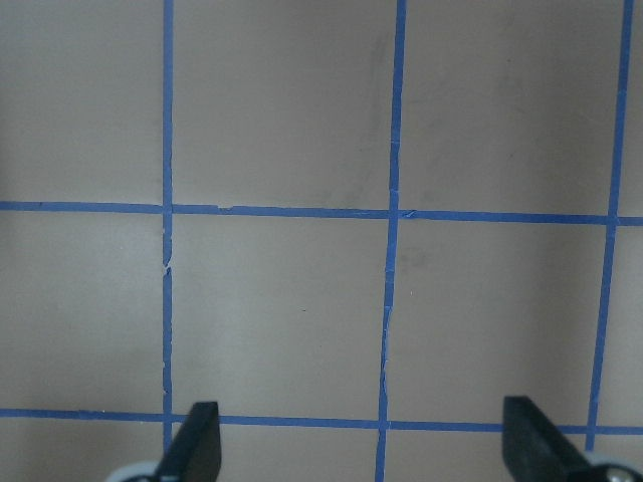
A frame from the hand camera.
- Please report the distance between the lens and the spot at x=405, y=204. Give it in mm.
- 501 millimeters
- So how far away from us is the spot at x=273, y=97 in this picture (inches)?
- 19.2 inches
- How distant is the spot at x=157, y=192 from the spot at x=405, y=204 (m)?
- 0.267 meters
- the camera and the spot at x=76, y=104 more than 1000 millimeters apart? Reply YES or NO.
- NO
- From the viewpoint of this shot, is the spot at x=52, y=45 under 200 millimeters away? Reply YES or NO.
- NO
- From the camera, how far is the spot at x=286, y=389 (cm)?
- 52.6 centimeters
